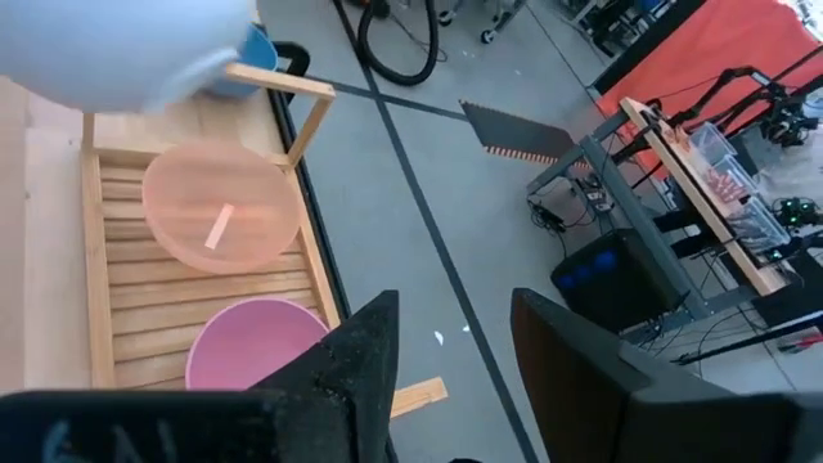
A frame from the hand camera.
Operator: The pink bowl at (261, 332) closer than 20 centimeters to the fingertips?
Robot: No.
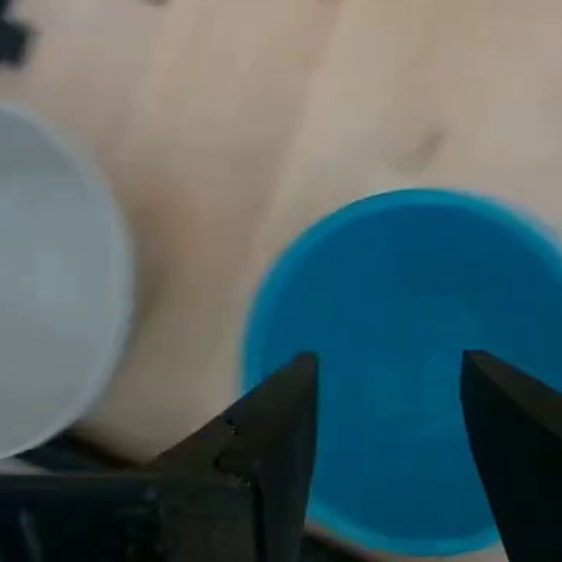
Operator: The blue bowl at (425, 275) closer than 20 centimeters to the fingertips?
Robot: Yes.
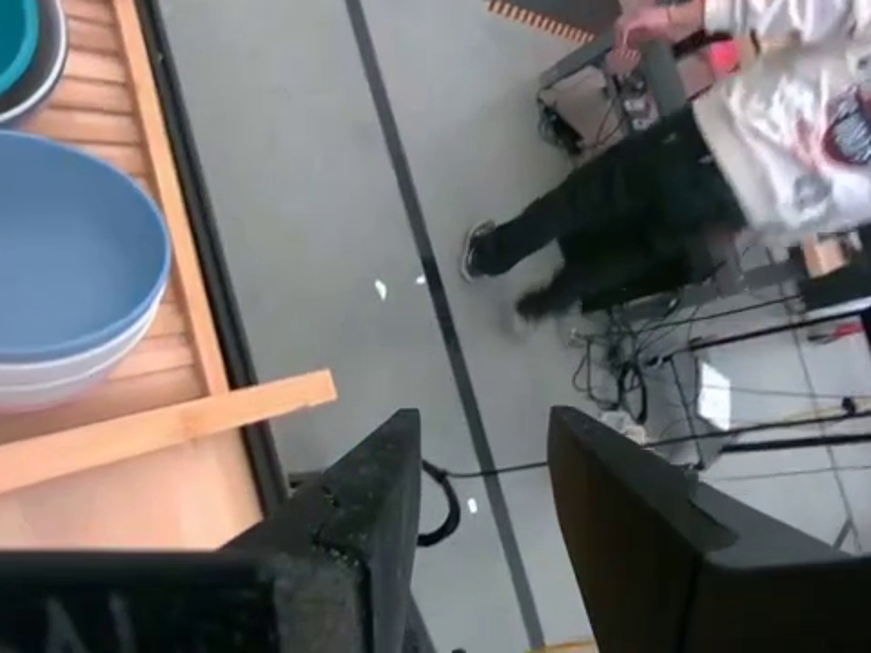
Operator: The blue bowl at (6, 262) closer than 21 centimeters to the fingertips?
Robot: No.
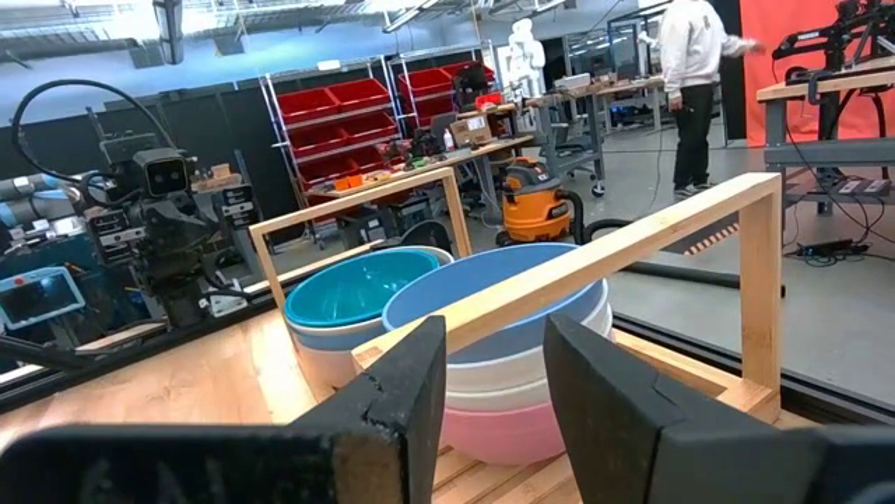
Operator: The pink bowl at (508, 438) closer than 30 centimeters to the fingertips?
Robot: Yes.
